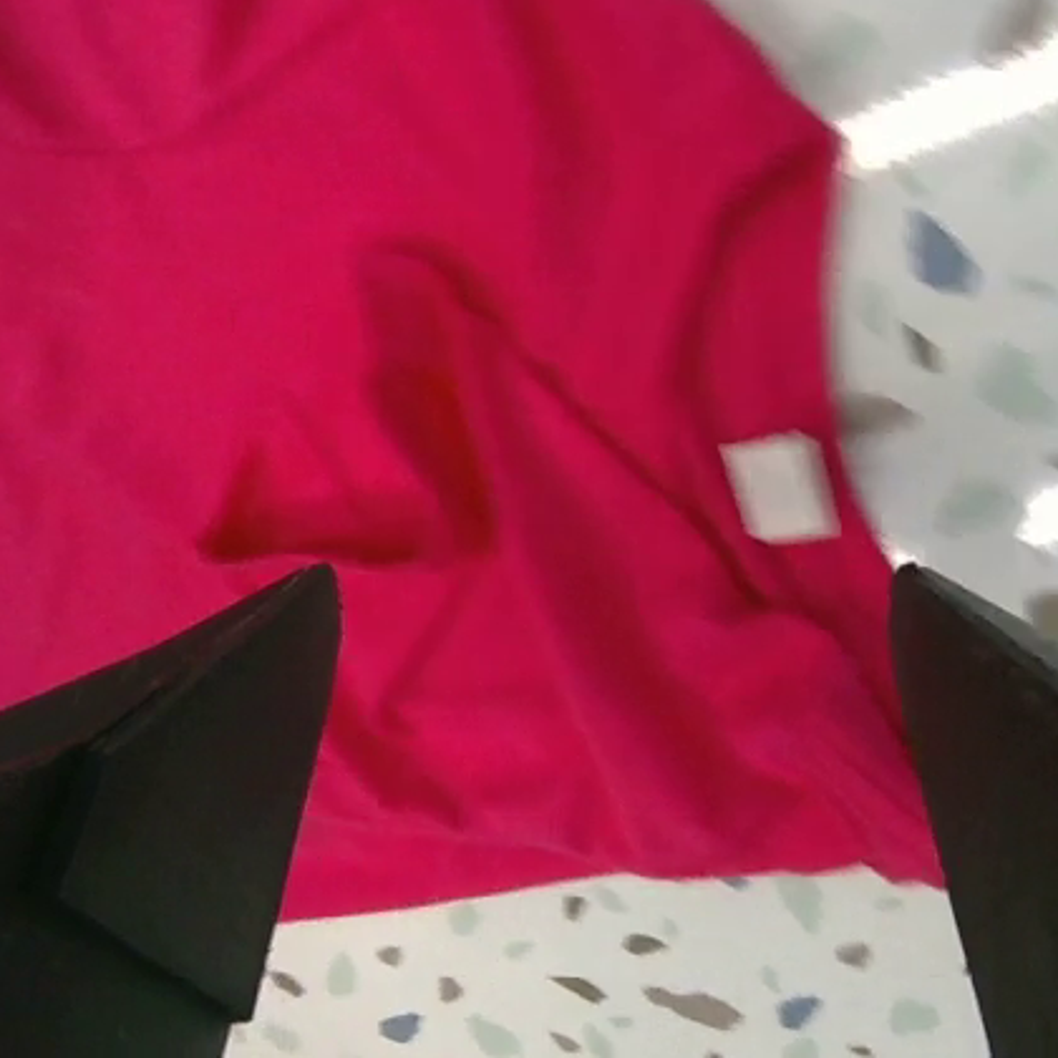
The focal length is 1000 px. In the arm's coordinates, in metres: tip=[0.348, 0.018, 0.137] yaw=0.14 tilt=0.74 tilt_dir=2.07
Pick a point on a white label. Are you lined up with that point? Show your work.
White label: at (777, 472)
Going straight down, the gripper lands at: (753, 458)
Error right in the image ≈ 0.007 m
Error up in the image ≈ -0.003 m
Image right, in the arm's axes = (cos(yaw), sin(yaw)) = (cos(0.14), sin(0.14)) = (0.990, 0.140)
Image up, in the arm's axes = (-sin(yaw), cos(yaw)) = (-0.140, 0.990)
Move = error right * image right + error up * image up = 0.007 * (0.990, 0.140) + (-0.003) * (-0.140, 0.990) = (0.007, -0.002) m
Target = tip + move = (0.348, 0.018) + (0.007, -0.002) = (0.355, 0.016) m
Distance to move = sqrt(0.007^2 + (-0.002)^2) = 0.007 m
Lined up (within 0.02 m)? 0.007 < 0.02, so yes
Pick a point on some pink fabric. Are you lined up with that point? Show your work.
Pink fabric: at (338, 215)
Going straight down, the gripper lands at: (753, 458)
Error right in the image ≈ -0.120 m
Error up in the image ≈ 0.062 m
Image right, in the arm's axes = (cos(yaw), sin(yaw)) = (cos(0.14), sin(0.14)) = (0.990, 0.140)
Image up, in the arm's axes = (-sin(yaw), cos(yaw)) = (-0.140, 0.990)
Move = error right * image right + error up * image up = -0.120 * (0.990, 0.140) + 0.062 * (-0.140, 0.990) = (-0.127, 0.045) m
Target = tip + move = (0.348, 0.018) + (-0.127, 0.045) = (0.221, 0.063) m
Distance to move = sqrt((-0.127)^2 + 0.045^2) = 0.135 m
Lined up (within 0.02 m)? 0.135 >= 0.02, so no
